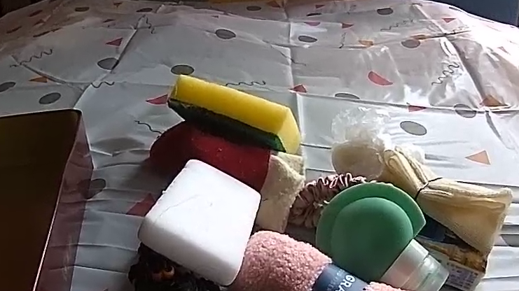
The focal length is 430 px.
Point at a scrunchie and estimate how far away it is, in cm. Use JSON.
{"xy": [314, 192], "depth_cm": 30.0}
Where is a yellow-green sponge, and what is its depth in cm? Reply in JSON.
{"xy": [237, 109], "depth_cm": 32.6}
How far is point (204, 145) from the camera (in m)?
0.323
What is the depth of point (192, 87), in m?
0.339
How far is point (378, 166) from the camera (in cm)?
31.1
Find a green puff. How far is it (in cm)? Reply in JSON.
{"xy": [364, 221], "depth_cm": 25.6}
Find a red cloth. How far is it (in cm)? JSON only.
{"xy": [216, 151], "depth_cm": 31.9}
